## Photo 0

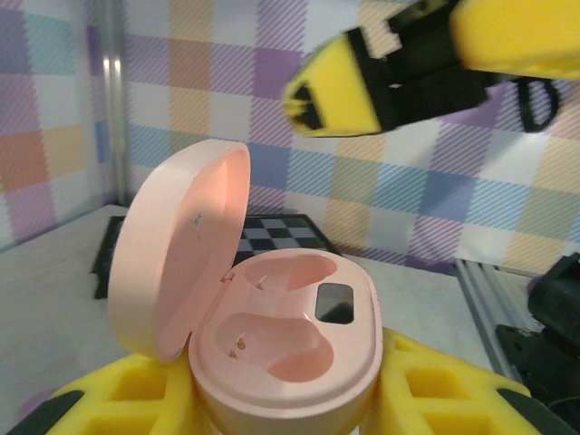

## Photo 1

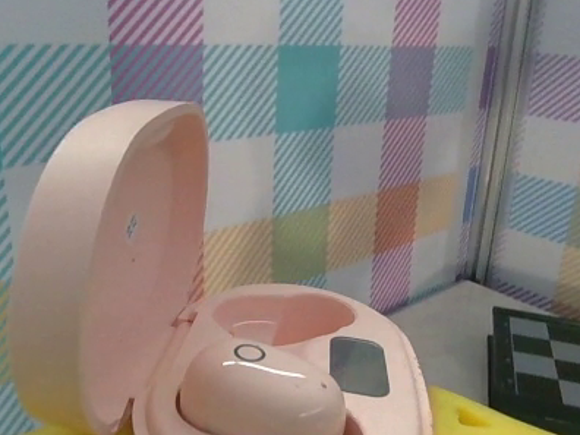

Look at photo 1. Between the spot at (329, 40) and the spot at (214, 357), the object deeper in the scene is the spot at (329, 40).
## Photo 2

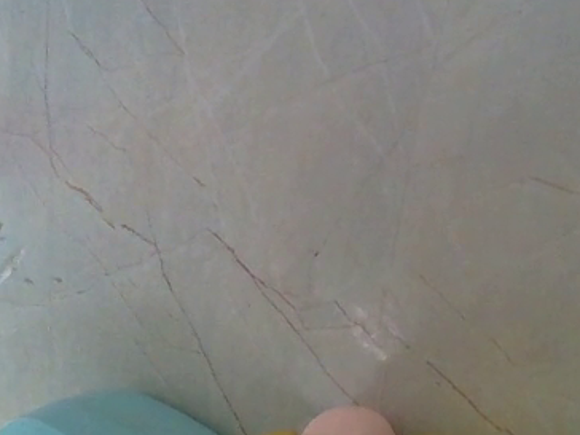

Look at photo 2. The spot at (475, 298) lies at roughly 8.5 centimetres from the camera.
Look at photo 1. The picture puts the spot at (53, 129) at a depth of 43.2 centimetres.
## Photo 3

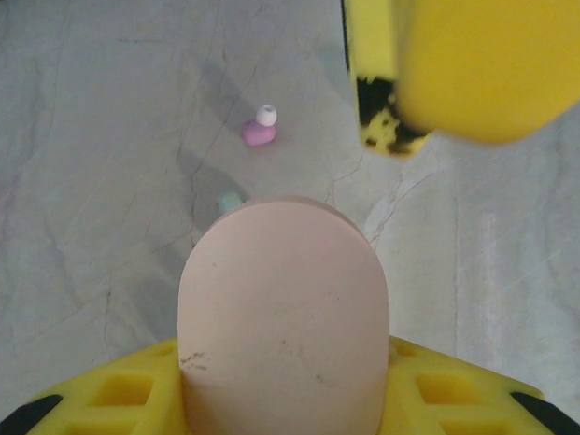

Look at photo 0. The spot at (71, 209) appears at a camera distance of 69.6 centimetres.
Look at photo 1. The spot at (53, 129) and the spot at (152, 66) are 9.8 centimetres apart.
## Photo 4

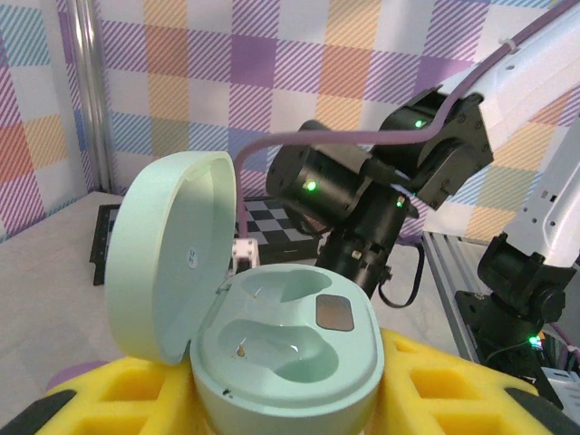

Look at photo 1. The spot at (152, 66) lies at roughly 47.3 centimetres from the camera.
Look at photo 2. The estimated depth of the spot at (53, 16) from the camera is 13.5 centimetres.
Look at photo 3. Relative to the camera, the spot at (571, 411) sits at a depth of 16.7 centimetres.
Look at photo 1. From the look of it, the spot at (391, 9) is 65.4 centimetres from the camera.
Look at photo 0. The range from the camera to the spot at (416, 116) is 20.8 centimetres.
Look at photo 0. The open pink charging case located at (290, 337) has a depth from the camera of 7.1 centimetres.
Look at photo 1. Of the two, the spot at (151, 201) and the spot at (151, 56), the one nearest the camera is the spot at (151, 201).
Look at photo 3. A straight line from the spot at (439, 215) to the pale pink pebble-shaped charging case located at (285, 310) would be 16.3 centimetres long.
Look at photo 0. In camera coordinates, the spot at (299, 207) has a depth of 74.2 centimetres.
